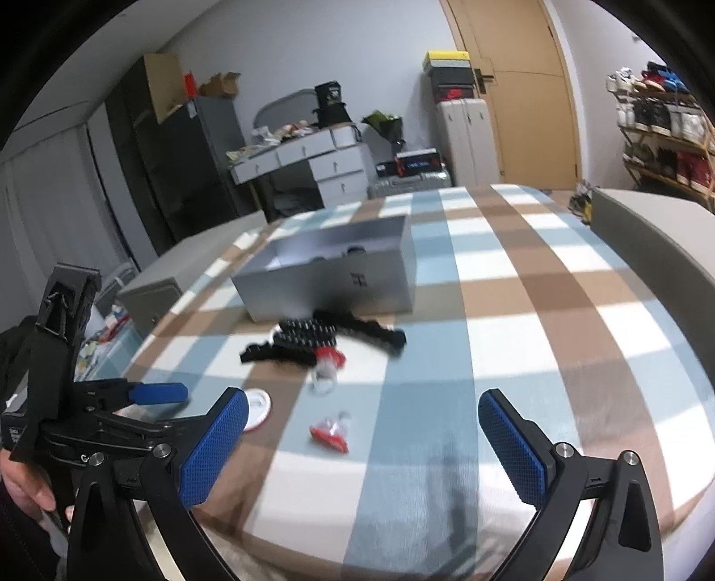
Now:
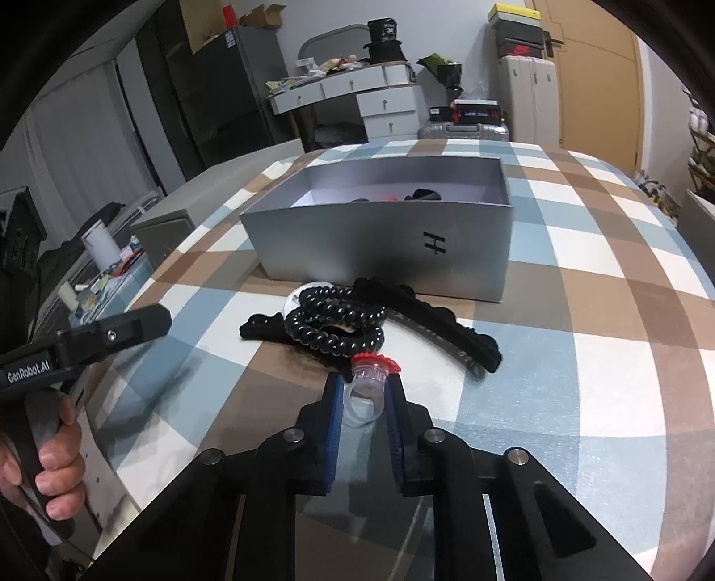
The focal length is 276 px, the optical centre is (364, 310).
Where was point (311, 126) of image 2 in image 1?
[270, 194]
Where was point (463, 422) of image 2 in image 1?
[387, 383]
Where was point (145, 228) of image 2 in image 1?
[133, 296]
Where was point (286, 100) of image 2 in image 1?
[245, 170]
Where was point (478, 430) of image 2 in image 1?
[397, 386]
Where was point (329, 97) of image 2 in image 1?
[284, 164]
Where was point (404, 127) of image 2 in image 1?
[355, 186]
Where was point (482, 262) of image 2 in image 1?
[391, 286]
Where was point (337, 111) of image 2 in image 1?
[292, 177]
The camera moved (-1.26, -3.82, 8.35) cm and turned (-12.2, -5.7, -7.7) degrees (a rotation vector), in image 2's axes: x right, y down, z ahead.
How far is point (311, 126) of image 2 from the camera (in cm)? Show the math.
In image 1: (270, 194)
Lens distortion: too large to triangulate
Depth ≈ 180.3 cm
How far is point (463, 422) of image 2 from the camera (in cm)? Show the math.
In image 1: (387, 383)
Lens distortion: too large to triangulate
Depth ≈ 11.3 cm
